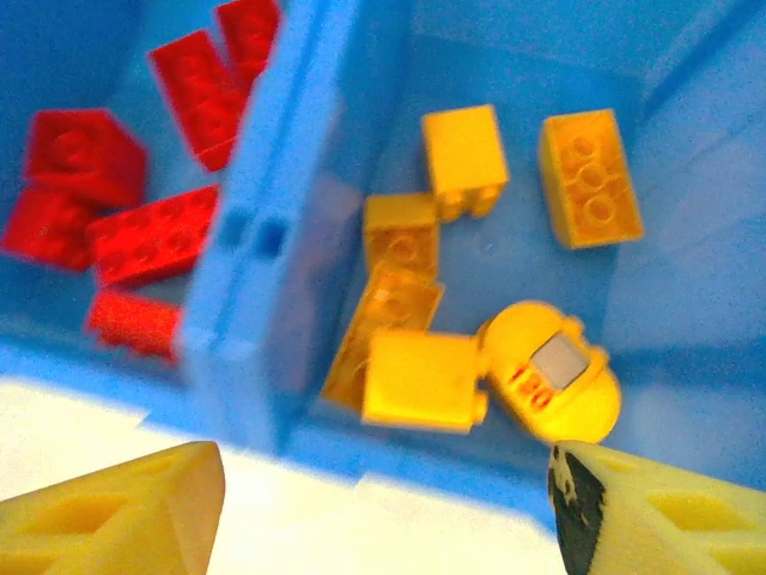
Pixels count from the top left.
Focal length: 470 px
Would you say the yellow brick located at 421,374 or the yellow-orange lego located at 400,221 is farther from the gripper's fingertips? the yellow-orange lego
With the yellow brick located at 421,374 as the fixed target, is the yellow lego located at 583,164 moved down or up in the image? down
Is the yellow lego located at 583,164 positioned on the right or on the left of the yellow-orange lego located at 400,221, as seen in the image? right
